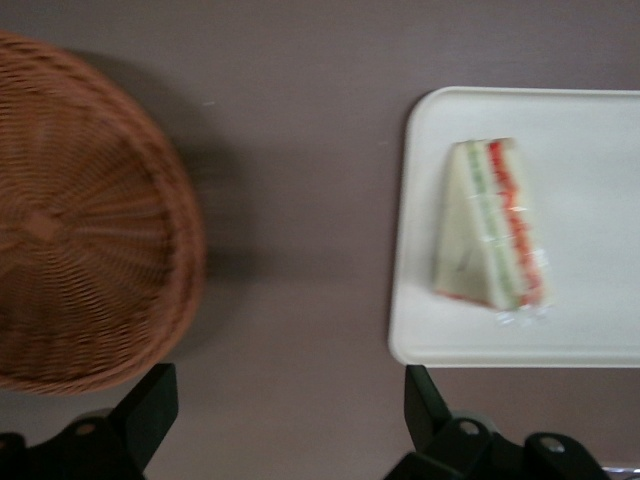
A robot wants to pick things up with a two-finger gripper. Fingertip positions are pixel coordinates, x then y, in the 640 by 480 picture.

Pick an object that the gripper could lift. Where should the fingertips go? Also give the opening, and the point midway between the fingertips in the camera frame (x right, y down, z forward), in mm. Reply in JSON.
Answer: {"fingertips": [[474, 272], [545, 257]], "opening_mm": 60, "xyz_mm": [156, 16, 322]}

